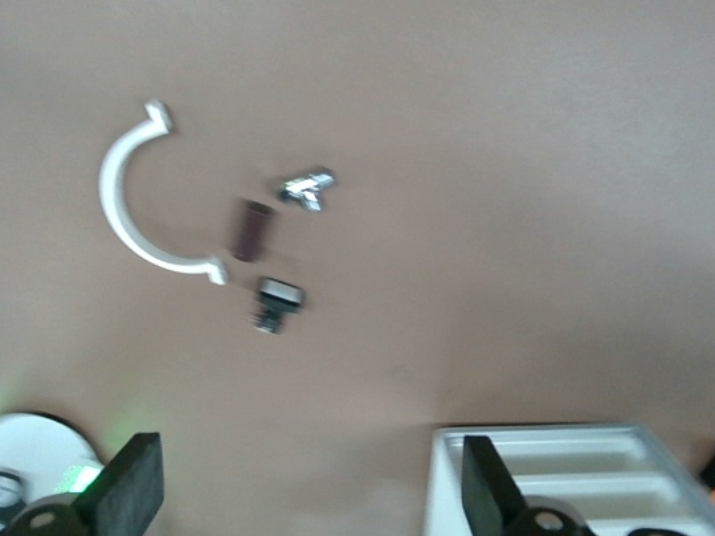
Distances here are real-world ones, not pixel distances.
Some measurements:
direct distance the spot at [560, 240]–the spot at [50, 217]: 57.1cm
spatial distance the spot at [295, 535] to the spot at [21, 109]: 67.2cm
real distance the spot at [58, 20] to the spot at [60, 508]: 51.4cm
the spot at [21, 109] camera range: 50.4cm
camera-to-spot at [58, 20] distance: 47.5cm
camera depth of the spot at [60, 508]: 10.7cm
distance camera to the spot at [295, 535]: 77.1cm
